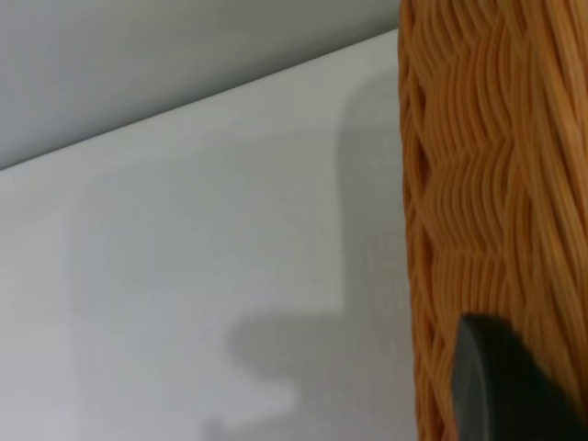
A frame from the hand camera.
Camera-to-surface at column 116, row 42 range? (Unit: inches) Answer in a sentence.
The surface at column 116, row 42 sits 13.2 inches from the camera.

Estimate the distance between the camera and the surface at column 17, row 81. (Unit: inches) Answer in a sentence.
The surface at column 17, row 81 is at a depth of 13.2 inches.

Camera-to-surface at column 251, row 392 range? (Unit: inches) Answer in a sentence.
Looking through the camera, the surface at column 251, row 392 is about 11.2 inches away.

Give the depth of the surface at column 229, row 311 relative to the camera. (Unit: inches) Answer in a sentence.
The depth of the surface at column 229, row 311 is 11.9 inches.

